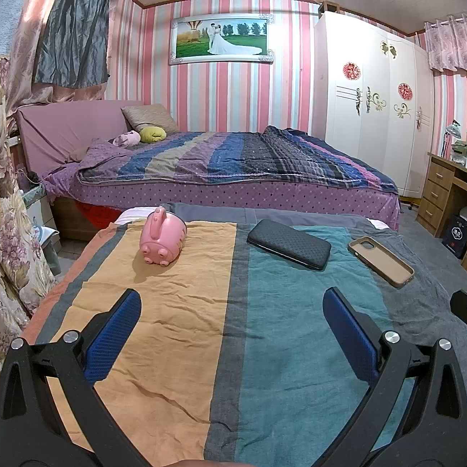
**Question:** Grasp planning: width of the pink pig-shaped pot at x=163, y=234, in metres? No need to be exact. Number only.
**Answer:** 0.07

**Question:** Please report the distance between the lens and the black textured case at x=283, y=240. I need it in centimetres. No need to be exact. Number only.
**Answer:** 40

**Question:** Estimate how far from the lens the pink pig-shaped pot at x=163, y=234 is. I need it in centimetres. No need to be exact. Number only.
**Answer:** 34

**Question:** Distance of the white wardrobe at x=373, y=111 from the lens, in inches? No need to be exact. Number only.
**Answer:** 70

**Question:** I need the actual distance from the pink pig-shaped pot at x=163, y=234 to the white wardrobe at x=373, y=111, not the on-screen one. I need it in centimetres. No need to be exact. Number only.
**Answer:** 251

